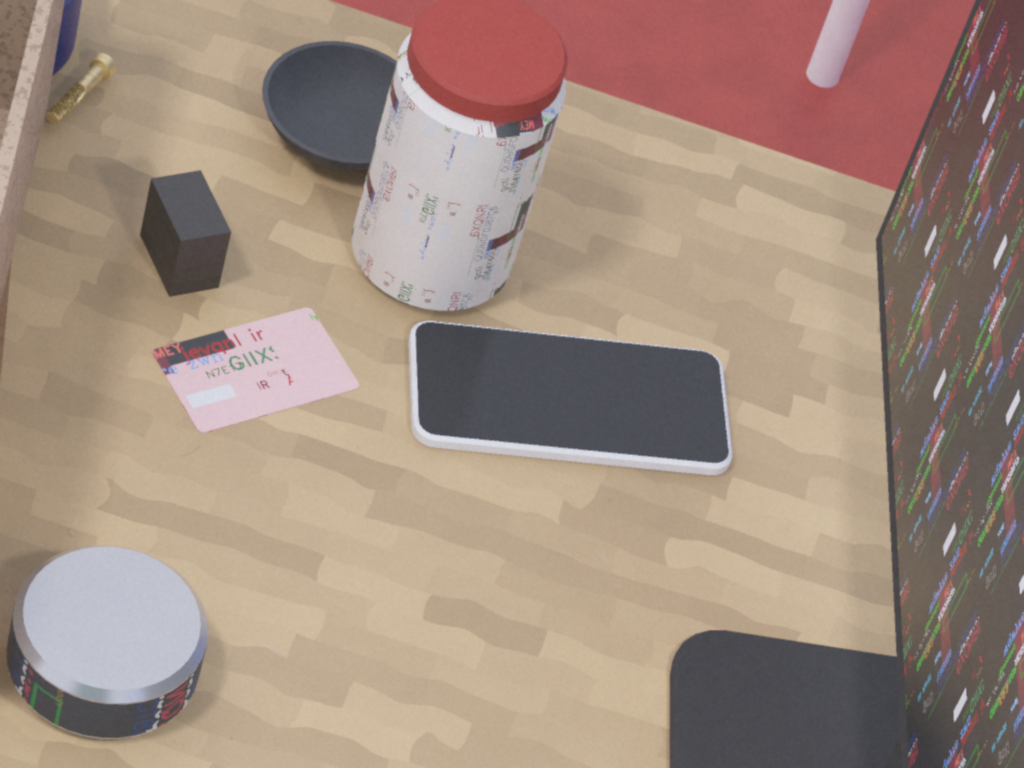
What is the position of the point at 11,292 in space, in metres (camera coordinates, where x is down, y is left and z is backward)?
(-0.043, 0.238, -1.750)

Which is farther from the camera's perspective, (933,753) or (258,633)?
(258,633)

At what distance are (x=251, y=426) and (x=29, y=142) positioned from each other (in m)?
0.17

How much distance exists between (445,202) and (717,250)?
18.9 cm

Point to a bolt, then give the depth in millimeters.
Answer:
[82, 87], 1835 millimeters

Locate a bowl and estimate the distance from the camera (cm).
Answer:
[329,101], 187.3 cm

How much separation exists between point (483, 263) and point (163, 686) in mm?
302

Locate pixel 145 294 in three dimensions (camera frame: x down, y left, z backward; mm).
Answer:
(-43, 176, -1767)

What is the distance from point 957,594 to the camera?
1522 millimetres

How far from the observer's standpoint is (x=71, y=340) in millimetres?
1739

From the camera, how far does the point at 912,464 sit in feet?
5.35

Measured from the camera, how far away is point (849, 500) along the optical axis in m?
1.78

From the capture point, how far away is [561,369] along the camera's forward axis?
1.78 meters

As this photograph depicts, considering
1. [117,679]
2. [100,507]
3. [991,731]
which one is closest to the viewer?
[991,731]

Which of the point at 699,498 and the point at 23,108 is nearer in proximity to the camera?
the point at 23,108

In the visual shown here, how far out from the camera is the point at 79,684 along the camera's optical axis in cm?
156.9

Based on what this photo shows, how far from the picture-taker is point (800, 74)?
310.1 centimetres

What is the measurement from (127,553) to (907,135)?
5.147ft

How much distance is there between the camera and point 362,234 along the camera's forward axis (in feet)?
5.87
